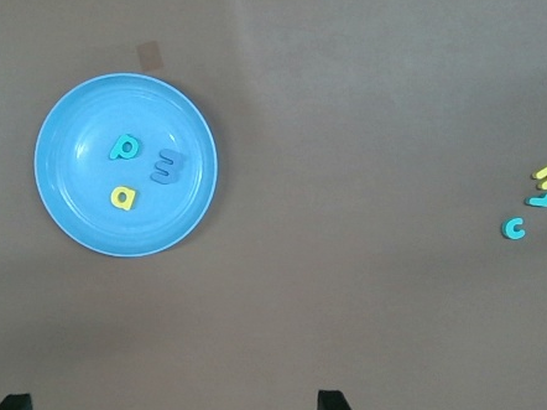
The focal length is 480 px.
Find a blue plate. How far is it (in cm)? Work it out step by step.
Location: (125, 161)
Opposite edges: (35, 164), (217, 164)
Apparent span = 217 - 35 = 182 px
Real span ≈ 19.7 cm
Depth = focal length · real span / apparent span = 480 · 19.7 / 182 = 52.0 cm
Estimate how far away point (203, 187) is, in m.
0.536
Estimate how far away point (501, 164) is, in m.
0.550
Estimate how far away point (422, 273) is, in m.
0.567
